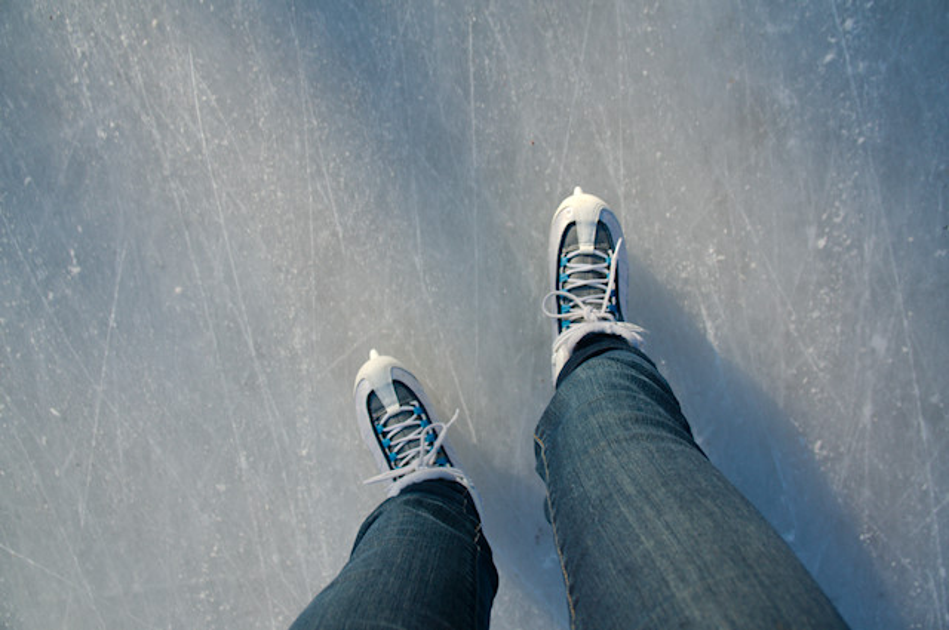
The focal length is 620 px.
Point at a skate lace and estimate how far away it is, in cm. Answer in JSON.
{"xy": [411, 442], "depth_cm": 79.0}
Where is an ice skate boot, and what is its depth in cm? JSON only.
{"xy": [586, 276], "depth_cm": 78.5}
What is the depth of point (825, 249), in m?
0.791
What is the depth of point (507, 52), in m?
0.799
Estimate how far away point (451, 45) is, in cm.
80.3
